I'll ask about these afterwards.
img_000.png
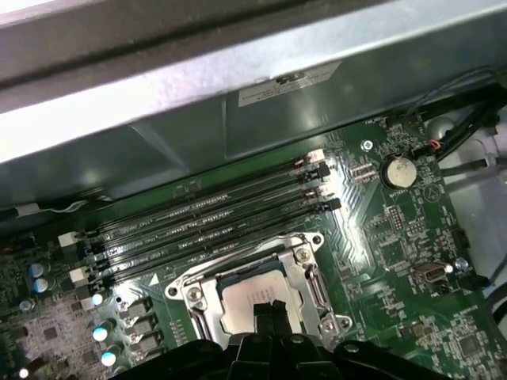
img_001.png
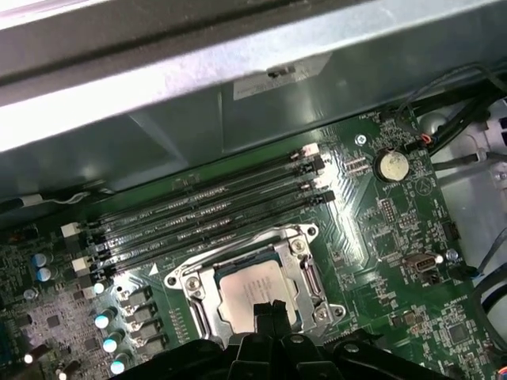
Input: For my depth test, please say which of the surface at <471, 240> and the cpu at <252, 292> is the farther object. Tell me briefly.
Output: The surface at <471, 240> lies farther out.
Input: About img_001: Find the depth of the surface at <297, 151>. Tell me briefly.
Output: It's about 19.6 centimetres away.
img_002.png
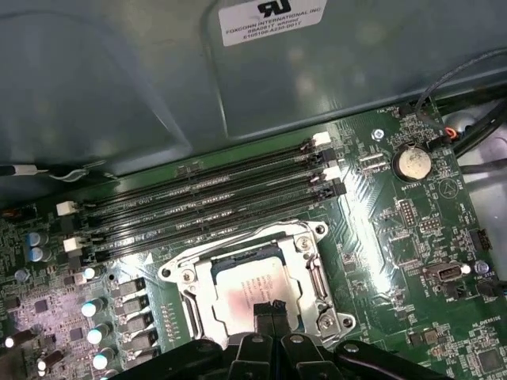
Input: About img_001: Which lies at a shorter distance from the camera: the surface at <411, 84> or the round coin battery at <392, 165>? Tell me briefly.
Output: That's the surface at <411, 84>.
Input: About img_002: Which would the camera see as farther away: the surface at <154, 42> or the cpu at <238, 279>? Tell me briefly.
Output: Looks like the cpu at <238, 279>.
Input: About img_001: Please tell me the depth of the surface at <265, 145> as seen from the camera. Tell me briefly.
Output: 20.3 centimetres or so.
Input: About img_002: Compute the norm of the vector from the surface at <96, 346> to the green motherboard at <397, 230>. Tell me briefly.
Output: I get 18.9 centimetres.
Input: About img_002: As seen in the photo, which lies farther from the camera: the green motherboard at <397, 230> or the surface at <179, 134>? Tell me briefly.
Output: The green motherboard at <397, 230> is more distant.
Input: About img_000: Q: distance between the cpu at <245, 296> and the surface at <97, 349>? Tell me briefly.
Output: Straight line: 9.4 centimetres.
